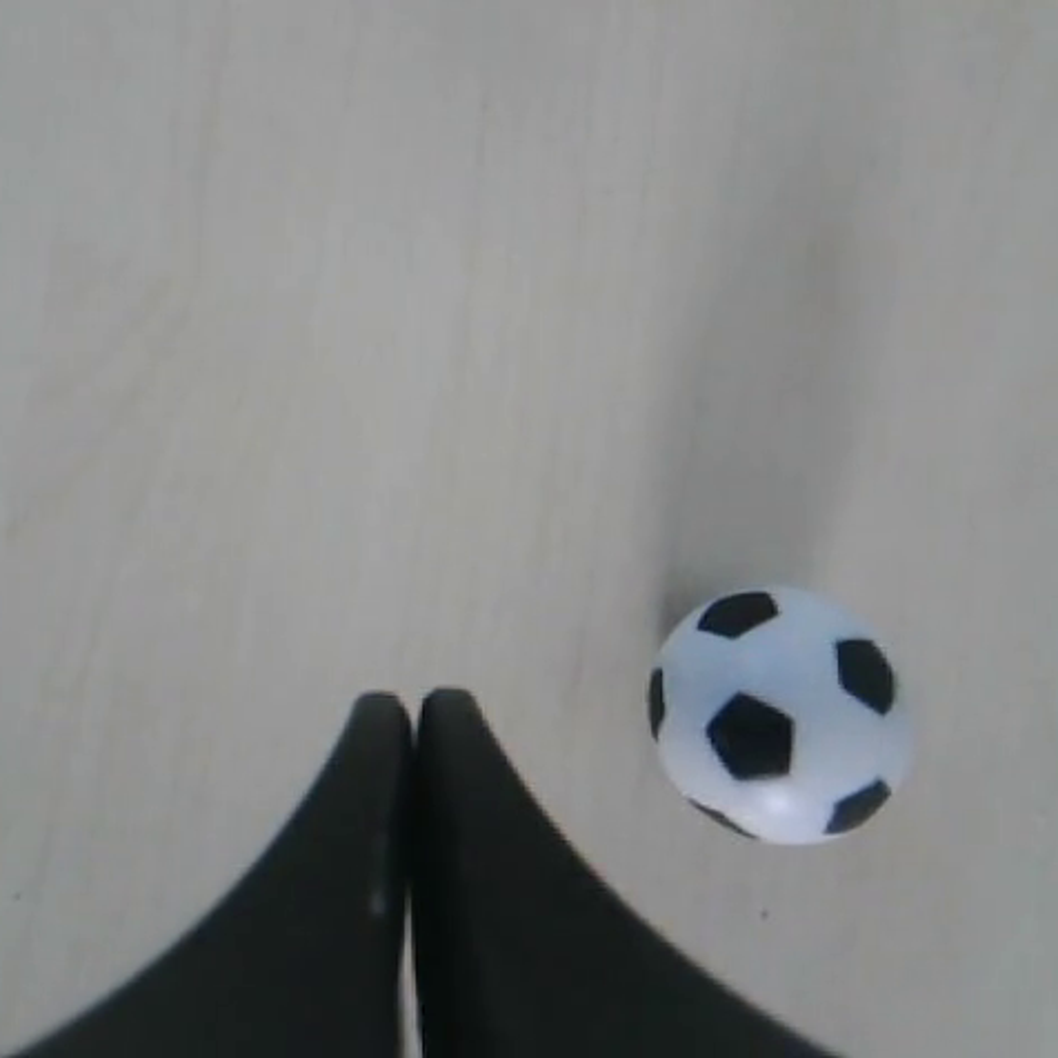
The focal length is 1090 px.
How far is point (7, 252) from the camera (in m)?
0.147
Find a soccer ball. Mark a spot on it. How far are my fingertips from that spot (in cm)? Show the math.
Where the fingertips would meet: pixel (421, 771), depth ~ 12.0 cm
Soccer ball: pixel (781, 734), depth ~ 13.9 cm
Forward = object depth - fingertip depth = 13.9 - 12.0 = 1.9 cm
Right of the fingertips ~ 4.5 cm
Down from the fingertips ~ 0.0 cm
Straight-line distance = sqrt(forward**2 + right**2 + down**2) = sqrt(1.9**2 + 4.5**2 + 0.0**2) = 4.9 cm
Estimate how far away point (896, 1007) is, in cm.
18.0
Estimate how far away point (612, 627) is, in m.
0.167
